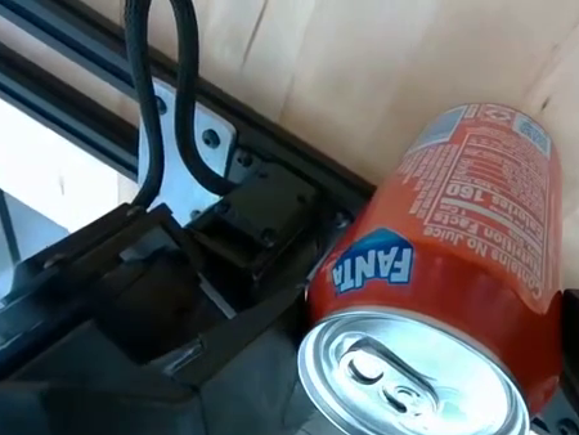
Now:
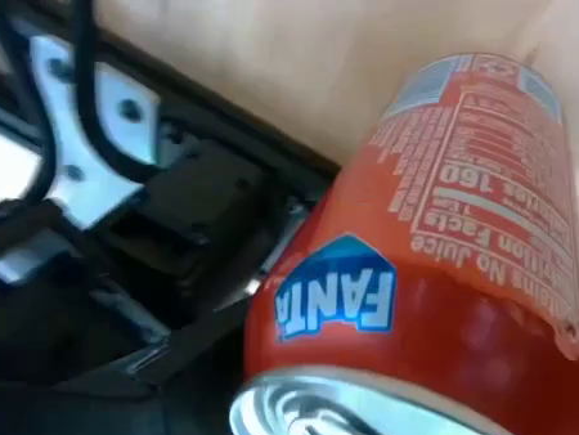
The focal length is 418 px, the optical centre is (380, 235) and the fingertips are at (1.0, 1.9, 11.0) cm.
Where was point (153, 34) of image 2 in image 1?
[231, 76]
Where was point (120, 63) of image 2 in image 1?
[205, 100]
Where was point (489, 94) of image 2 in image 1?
[488, 134]
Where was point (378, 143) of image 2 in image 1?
[404, 170]
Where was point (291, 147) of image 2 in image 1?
[339, 171]
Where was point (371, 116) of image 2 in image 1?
[400, 151]
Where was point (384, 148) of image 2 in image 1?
[407, 173]
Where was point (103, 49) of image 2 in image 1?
[195, 89]
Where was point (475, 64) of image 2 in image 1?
[480, 112]
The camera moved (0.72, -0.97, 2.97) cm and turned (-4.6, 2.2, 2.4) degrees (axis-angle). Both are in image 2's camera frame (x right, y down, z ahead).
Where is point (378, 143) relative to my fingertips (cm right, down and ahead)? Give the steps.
In image 1: (404, 170)
Lens distortion: small
With the camera's turn undone = (404, 170) rotated by (4.6, -2.2, -2.4) degrees = (385, 135)
Shift in y = 135 - 143 = -8 px, too small to triangulate
Estimated depth ≈ 9.7 cm
Right of the camera = (x - centre x) · depth / focal length = (378 - 380) · 9.7 / 418 = 0.0 cm
Down from the camera = (y - centre y) · depth / focal length = (143 - 235) · 9.7 / 418 = -2.1 cm
From the fingertips = (right, down, depth) - fingertips = (0.0, -2.1, 9.7) - (1.0, 1.9, 11.0) = (-1.0, -4.0, -1.3) cm
Is that point where the fingertips would close? no
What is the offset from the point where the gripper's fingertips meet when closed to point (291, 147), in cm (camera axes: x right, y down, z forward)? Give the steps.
In image 1: (339, 171)
Lens distortion: small
With the camera's turn undone = (339, 171) rotated by (4.6, -2.2, -2.4) degrees = (319, 138)
Shift in x = 319 - 291 = 28 px
Pixels from centre = 319 - 380 = -61 px
Depth = (focal length · move right - pixels from centre · move ahead) / shift = (418 · 0.72 - (-61) · 2.97) / 28 = (300.96 - (-181.17)) / 28 = 482.13 / 28 = 17.2 cm
Right of the camera = (x - centre x) · depth / focal length = (291 - 380) · 17.2 / 418 = -3.7 cm
Down from the camera = (y - centre y) · depth / focal length = (147 - 235) · 17.2 / 418 = -3.6 cm
From the fingertips = (right, down, depth) - fingertips = (-3.7, -3.6, 17.2) - (1.0, 1.9, 11.0) = (-4.7, -5.5, 6.2) cm
Is that point where the fingertips would close? no
